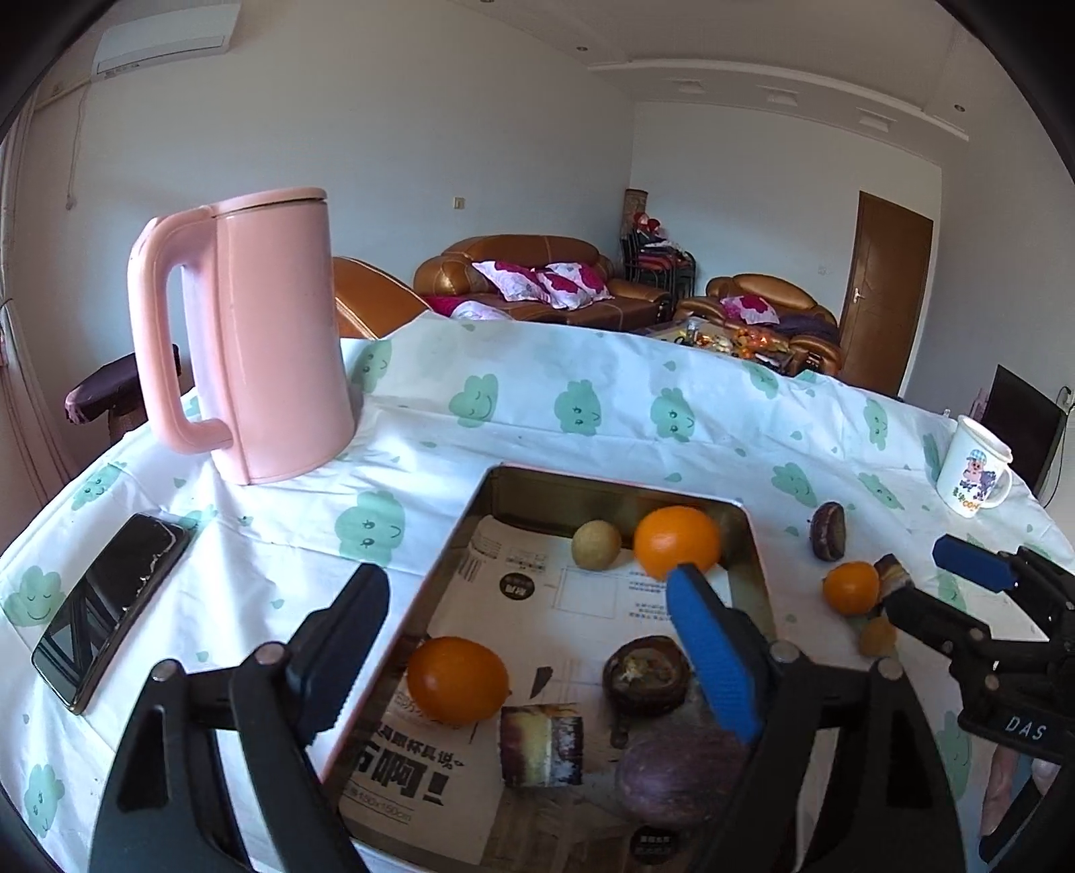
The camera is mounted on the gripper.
Prompt: Trimming a strip off just one side edge, which side, right or left, would you crop to cut out the yellow-brown round fruit at column 595, row 544 but keep the dark brown fruit at column 826, row 526?
Response: left

Prompt: In this photo, which edge of the yellow-brown round fruit at column 595, row 544 faces toward the dark brown fruit at column 826, row 526: right or left?
Response: right

